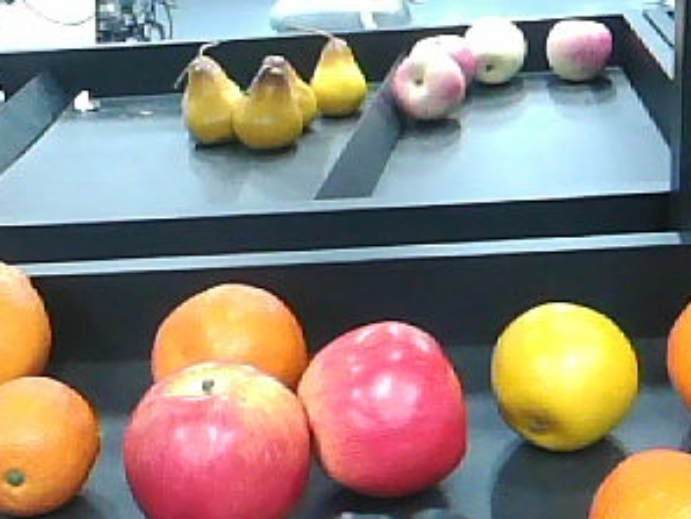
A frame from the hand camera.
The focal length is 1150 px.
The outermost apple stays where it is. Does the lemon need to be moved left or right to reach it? left
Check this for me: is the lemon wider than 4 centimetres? Yes
